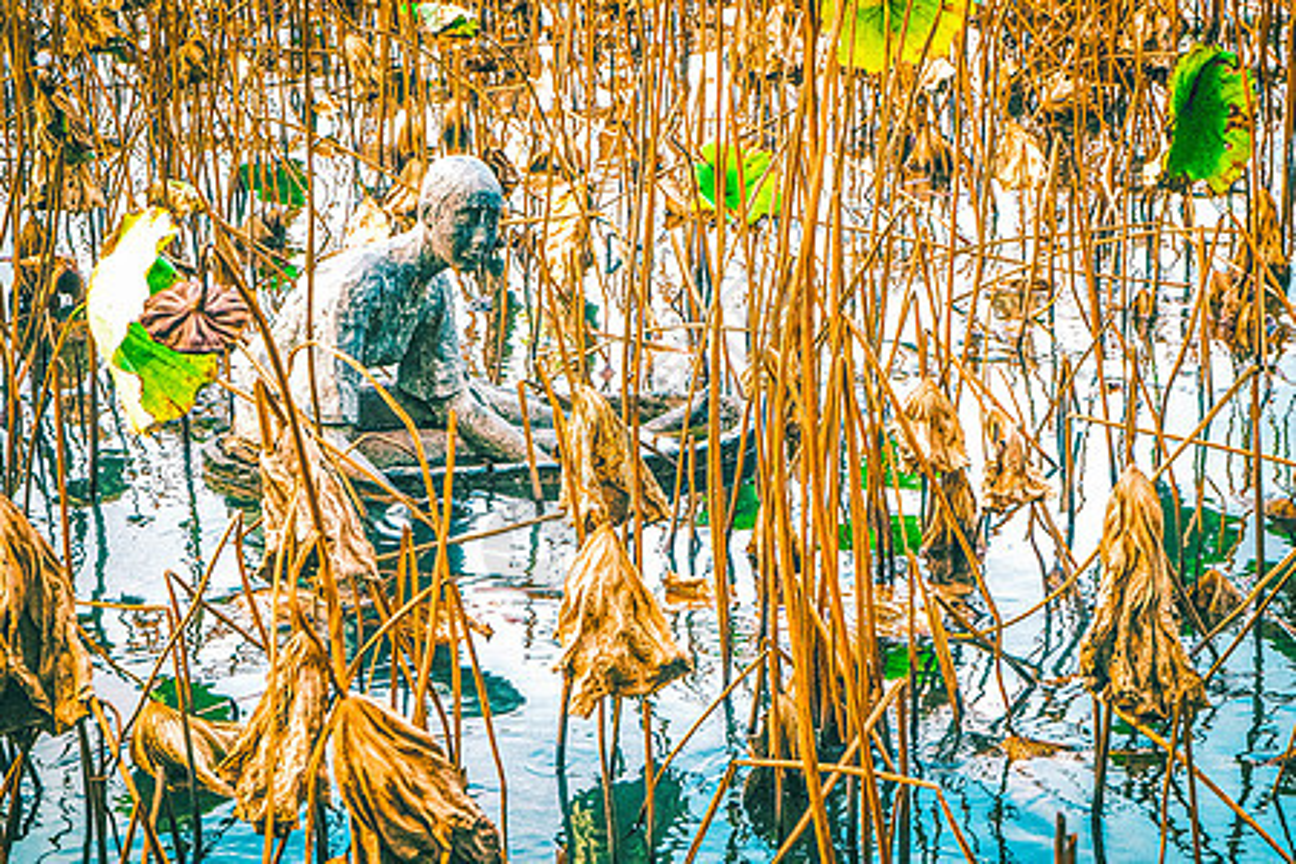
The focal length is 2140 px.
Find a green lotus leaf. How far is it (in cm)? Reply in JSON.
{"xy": [128, 338], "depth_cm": 281.5}
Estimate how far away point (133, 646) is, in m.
3.942
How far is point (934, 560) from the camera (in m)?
4.176
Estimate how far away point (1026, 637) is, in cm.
399.8
